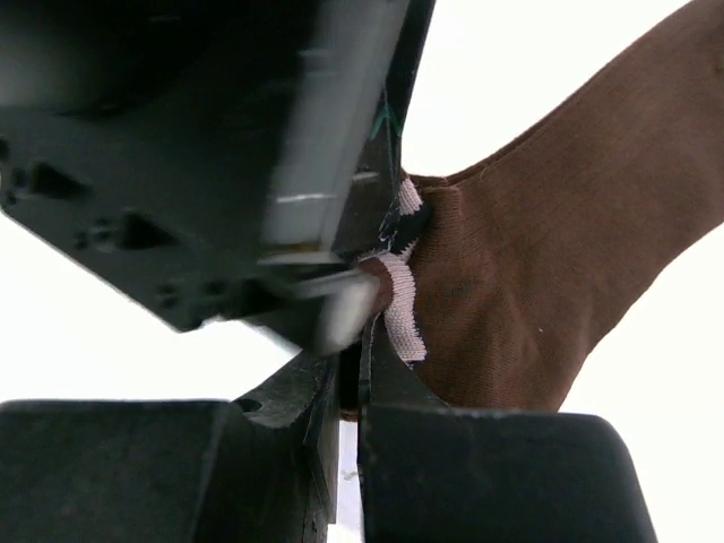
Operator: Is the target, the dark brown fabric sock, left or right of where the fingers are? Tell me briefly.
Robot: Right, that's it.
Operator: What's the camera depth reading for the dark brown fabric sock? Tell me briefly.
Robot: Close to 16.8 cm.
